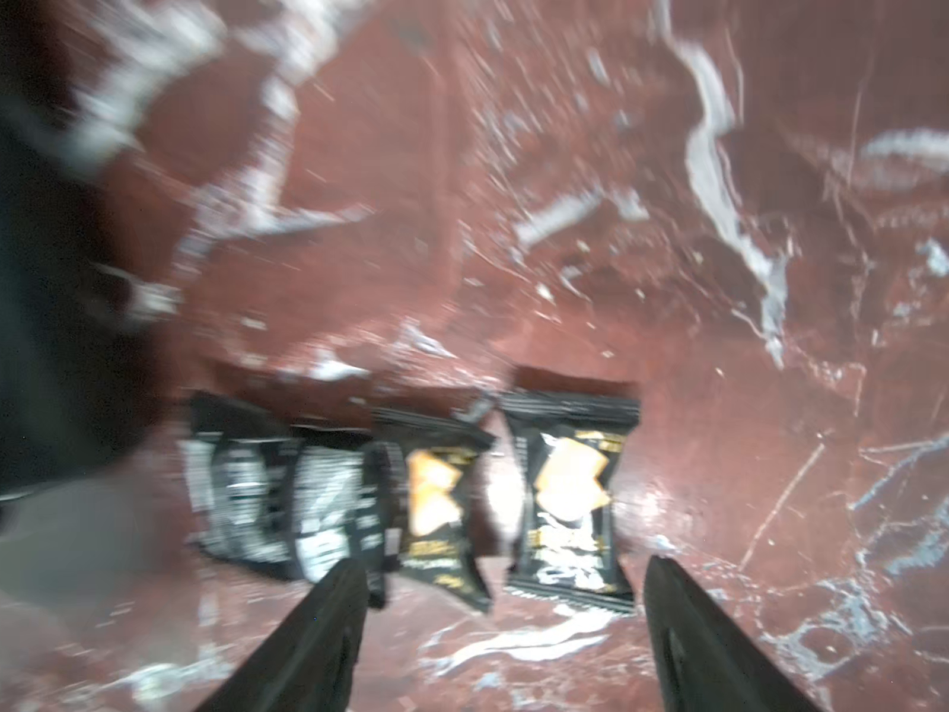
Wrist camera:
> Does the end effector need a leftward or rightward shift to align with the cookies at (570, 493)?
right
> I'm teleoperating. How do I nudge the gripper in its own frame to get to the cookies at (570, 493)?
1.0 in right, then 1.2 in down, then 2.2 in forward
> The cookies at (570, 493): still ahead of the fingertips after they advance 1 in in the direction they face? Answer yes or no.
Yes
